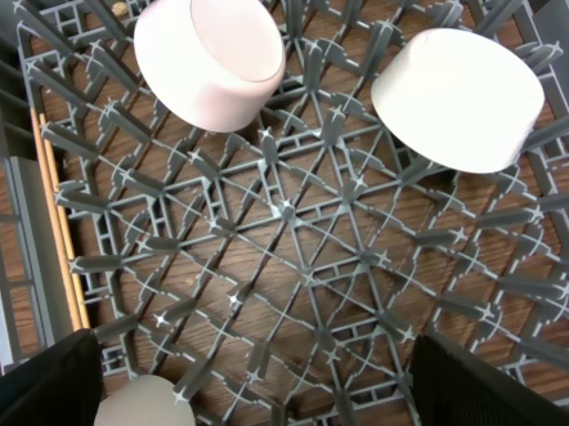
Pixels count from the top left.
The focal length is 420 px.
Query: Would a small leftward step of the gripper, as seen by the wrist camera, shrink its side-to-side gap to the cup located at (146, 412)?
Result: yes
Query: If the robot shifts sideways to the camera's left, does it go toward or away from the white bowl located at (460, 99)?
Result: away from
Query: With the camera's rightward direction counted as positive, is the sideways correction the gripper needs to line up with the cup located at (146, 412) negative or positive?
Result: negative
